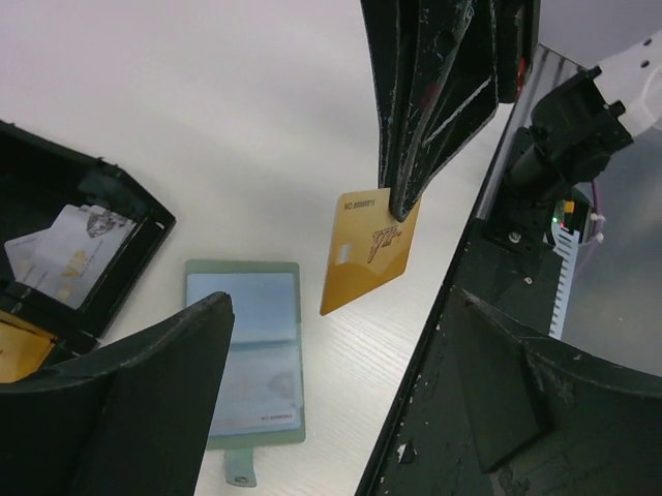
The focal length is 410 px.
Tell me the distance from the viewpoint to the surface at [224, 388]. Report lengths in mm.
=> approx. 333 mm
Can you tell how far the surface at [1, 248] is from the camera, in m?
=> approx. 0.341 m
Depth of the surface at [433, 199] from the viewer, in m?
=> approx. 0.476 m
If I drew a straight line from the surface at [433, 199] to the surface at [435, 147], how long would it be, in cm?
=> approx. 28.5 cm
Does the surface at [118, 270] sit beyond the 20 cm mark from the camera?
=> yep
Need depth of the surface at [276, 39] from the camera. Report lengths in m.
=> approx. 0.540 m
